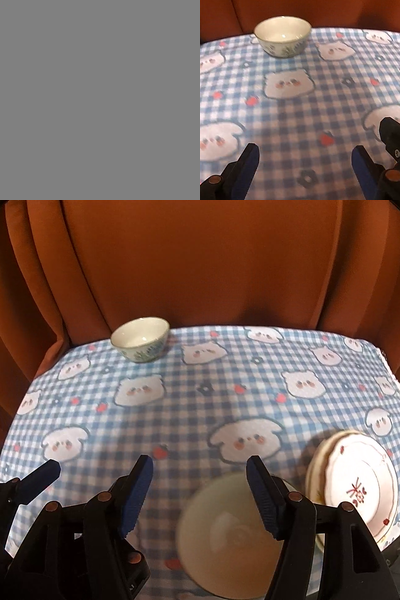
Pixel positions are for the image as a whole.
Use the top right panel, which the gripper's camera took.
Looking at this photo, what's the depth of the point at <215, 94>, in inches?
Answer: The camera sees the point at <215, 94> at a depth of 12.5 in.
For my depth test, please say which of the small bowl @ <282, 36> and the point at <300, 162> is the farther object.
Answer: Of the small bowl @ <282, 36> and the point at <300, 162>, the one with the larger depth is the small bowl @ <282, 36>.
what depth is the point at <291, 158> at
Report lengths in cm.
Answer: The z-distance from the camera to the point at <291, 158> is 24.6 cm.
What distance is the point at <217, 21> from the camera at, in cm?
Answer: In this image, the depth of the point at <217, 21> is roughly 38.6 cm.
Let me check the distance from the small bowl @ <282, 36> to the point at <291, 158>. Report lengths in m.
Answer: The distance from the small bowl @ <282, 36> to the point at <291, 158> is 0.283 m.
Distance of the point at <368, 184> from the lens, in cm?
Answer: The z-distance from the camera to the point at <368, 184> is 7.4 cm.
